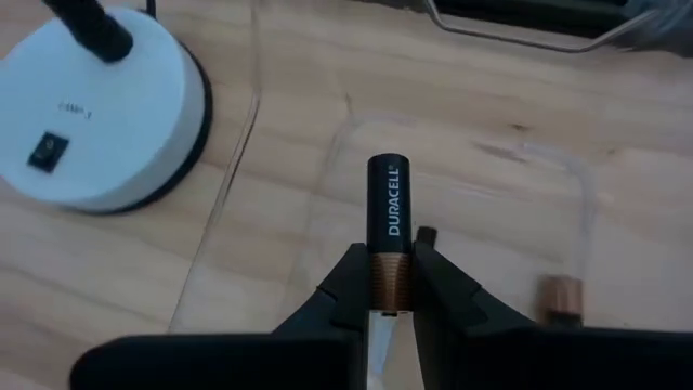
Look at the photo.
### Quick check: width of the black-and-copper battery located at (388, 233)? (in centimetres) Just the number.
1.3

